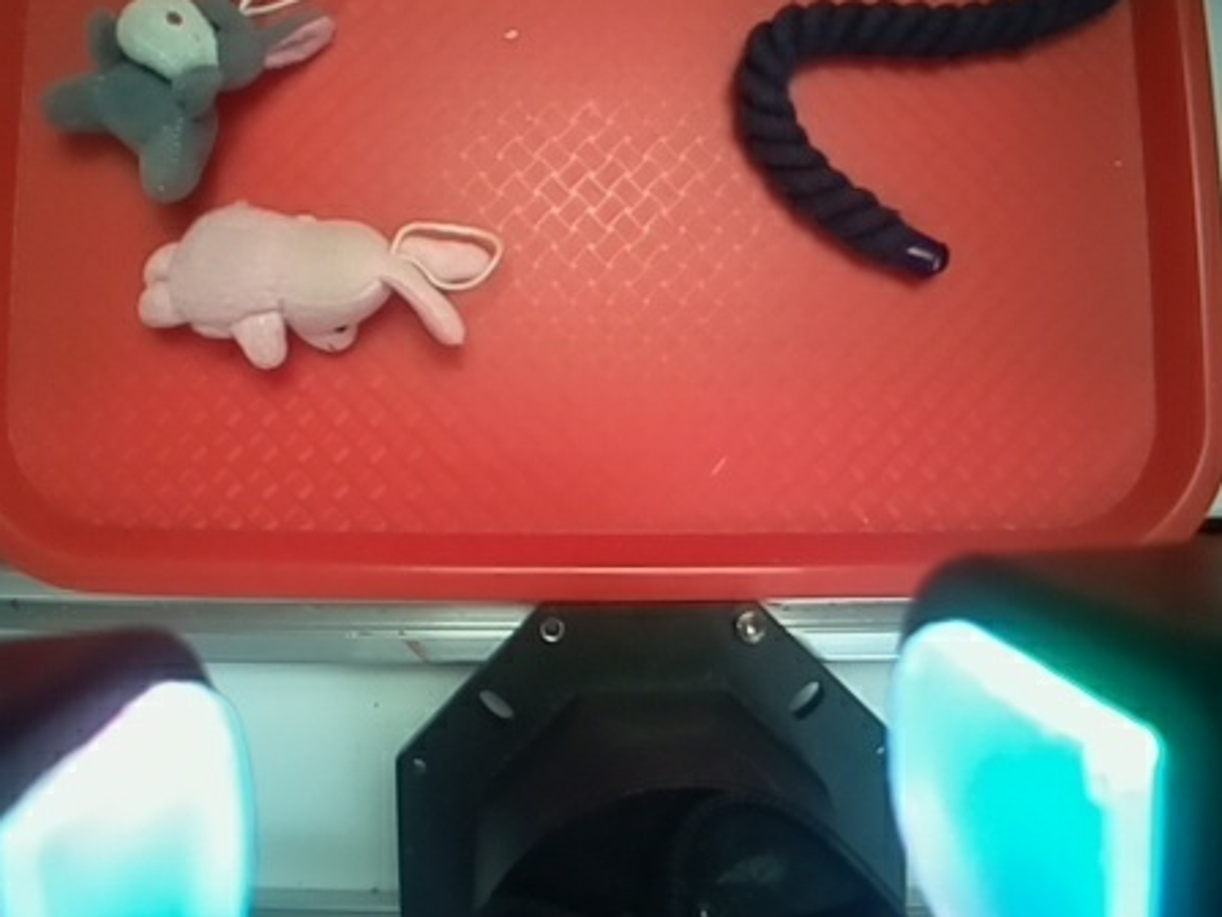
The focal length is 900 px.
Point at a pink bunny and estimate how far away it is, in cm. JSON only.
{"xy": [285, 279], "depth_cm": 24.9}
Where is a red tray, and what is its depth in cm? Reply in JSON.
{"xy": [1168, 115], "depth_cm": 29.0}
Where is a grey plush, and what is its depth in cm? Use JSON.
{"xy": [162, 72], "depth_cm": 25.0}
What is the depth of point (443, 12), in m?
0.289
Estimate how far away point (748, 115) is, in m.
0.286
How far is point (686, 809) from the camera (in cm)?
20.5
